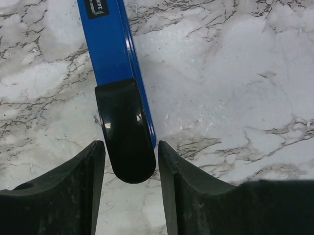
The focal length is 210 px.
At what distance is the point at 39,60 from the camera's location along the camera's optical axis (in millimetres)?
163

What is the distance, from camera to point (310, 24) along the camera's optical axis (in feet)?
0.586

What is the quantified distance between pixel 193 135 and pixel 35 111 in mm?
138

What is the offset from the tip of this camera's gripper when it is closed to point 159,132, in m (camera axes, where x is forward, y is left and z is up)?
(0.040, -0.021, 0.007)

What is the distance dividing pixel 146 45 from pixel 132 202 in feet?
0.473

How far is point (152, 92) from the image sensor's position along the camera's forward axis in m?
0.179

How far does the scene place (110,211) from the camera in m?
0.203

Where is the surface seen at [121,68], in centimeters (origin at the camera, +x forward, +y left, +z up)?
(12.8, 2.2, 3.0)

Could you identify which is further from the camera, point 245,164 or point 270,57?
point 245,164

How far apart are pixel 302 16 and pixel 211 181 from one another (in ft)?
0.556

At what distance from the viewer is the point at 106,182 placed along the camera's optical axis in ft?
0.640

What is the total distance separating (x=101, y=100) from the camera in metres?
0.123

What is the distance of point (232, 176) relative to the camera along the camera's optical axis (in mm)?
206

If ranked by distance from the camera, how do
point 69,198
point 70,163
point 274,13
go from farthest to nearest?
point 274,13, point 70,163, point 69,198

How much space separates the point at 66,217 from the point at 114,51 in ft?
0.305

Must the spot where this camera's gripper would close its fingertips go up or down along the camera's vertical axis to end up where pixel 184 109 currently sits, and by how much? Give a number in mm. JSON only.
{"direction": "up", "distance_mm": 26}

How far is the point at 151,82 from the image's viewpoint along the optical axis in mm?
177

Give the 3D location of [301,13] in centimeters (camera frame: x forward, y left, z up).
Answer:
(17.6, -11.2, 8.1)

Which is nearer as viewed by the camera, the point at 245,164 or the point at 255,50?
the point at 255,50

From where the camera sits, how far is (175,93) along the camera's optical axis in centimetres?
18.1

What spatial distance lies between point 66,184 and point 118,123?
0.179 ft

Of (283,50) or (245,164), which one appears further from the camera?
(245,164)

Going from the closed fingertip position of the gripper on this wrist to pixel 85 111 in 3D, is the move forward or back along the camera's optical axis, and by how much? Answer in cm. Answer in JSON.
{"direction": "forward", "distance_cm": 2.9}

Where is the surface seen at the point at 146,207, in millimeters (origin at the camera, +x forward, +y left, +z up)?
(205, 10, -87)

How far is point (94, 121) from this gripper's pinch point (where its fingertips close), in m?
0.050

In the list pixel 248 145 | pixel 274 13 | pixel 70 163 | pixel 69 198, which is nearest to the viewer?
pixel 69 198
